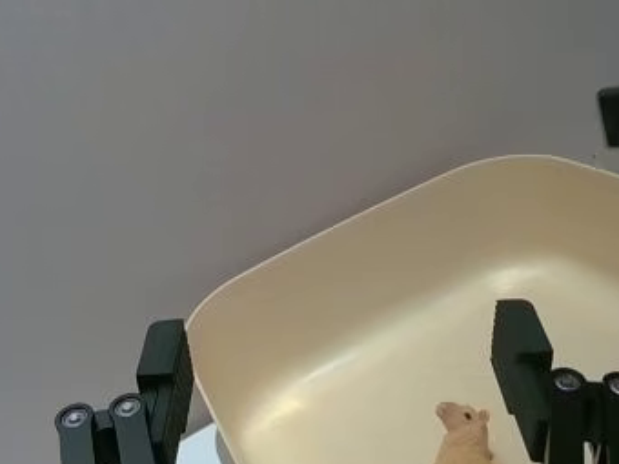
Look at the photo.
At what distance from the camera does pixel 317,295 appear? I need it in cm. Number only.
41.9
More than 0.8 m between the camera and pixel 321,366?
No.
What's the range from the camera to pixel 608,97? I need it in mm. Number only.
213
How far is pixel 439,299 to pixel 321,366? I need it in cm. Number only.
8.7
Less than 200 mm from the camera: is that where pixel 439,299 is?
No.
